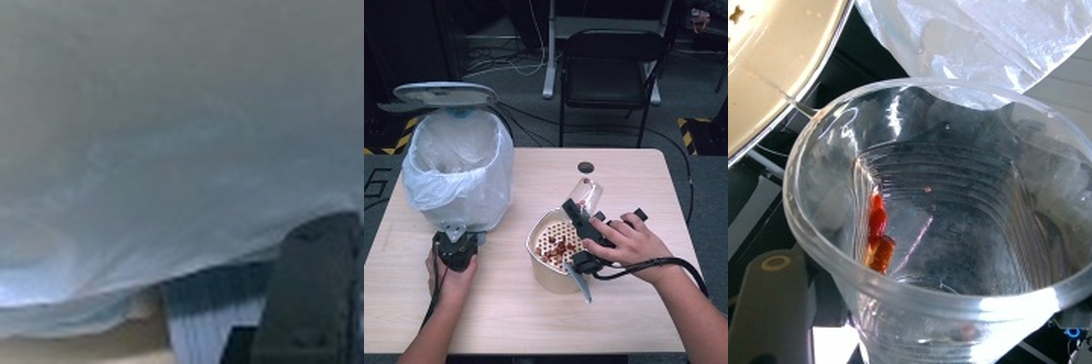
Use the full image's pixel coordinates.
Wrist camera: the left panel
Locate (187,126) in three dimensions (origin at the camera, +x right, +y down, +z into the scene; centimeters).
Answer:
(0.1, -0.6, 8.8)

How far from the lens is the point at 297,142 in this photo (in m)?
0.09

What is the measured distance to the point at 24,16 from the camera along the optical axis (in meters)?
0.07

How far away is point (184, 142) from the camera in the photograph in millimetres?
90

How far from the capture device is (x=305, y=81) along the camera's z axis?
3.11 inches

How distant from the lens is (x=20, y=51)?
7.6cm

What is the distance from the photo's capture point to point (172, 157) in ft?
0.30

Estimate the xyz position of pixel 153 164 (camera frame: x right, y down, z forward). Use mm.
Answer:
(-3, -2, 92)

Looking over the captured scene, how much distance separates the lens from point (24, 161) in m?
0.09

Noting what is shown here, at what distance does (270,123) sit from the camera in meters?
0.09

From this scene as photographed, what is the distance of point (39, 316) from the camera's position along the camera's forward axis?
10.9 cm

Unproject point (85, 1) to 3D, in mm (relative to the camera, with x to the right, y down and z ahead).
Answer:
(-7, -14, 71)
